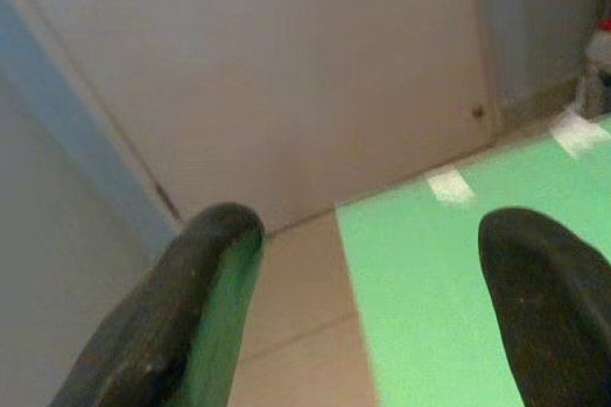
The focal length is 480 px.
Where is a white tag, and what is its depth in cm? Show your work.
Pixel: (449, 187)
Opposite edges: (437, 196), (463, 178)
Size in the image = √((463 - 437)² + (196 - 178)²) = 32 px
Physical size ≈ 3.4 cm
Depth = focal length × physical size / size in the image = 480 × 3.4 / 32 = 51.0 cm
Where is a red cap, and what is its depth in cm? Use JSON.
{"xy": [610, 23], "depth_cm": 102.2}
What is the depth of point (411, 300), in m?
0.395
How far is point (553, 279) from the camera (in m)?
0.072
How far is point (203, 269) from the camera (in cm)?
7.1
